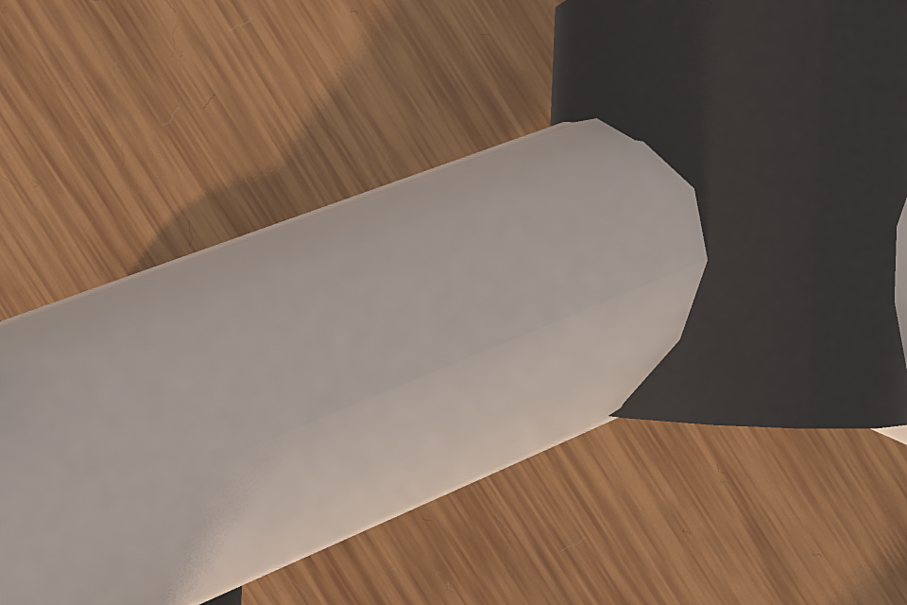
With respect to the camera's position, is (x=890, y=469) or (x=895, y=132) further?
(x=890, y=469)

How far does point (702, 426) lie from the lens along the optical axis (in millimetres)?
671

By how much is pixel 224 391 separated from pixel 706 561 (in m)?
0.419

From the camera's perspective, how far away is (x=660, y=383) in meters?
0.343

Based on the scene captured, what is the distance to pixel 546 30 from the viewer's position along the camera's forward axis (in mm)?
669

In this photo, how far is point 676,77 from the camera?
342 millimetres

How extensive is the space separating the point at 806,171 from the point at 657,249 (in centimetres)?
3.9

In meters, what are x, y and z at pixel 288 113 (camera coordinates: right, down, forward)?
(-0.075, -0.086, 0.669)

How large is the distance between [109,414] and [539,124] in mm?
408

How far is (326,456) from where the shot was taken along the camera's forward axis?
306mm

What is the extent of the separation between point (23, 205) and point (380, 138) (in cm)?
16.6

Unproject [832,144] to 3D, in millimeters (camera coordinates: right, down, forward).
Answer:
(87, -36, 339)

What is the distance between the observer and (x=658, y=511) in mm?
671

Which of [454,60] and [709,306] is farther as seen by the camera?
[454,60]

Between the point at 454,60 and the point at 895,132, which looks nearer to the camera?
the point at 895,132

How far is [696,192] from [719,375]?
0.140 feet

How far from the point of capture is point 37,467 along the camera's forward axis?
0.931 feet

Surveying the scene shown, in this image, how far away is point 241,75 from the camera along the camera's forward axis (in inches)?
26.34

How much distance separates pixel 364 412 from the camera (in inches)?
12.11

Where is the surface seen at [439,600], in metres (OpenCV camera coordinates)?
(-0.006, 0.136, 0.671)

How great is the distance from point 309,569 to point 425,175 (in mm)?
362
